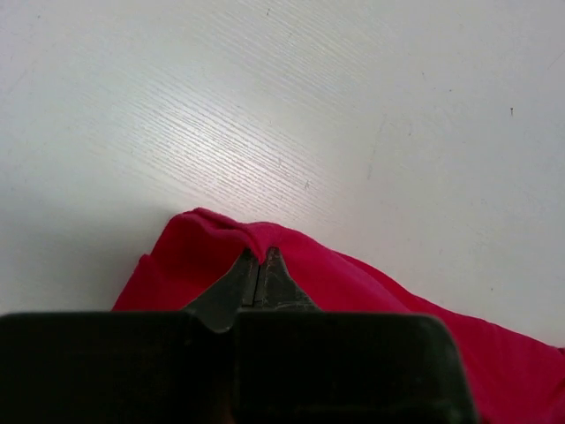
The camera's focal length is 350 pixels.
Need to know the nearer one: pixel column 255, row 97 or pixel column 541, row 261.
pixel column 255, row 97
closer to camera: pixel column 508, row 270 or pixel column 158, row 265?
pixel column 158, row 265
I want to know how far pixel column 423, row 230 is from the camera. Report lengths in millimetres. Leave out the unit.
349
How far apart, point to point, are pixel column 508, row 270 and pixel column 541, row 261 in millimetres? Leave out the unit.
55
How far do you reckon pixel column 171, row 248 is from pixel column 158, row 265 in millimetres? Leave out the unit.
15
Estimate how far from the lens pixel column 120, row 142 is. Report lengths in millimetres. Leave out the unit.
254
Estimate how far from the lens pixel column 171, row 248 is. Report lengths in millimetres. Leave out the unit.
256
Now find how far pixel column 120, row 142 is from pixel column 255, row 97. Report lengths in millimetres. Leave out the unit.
111
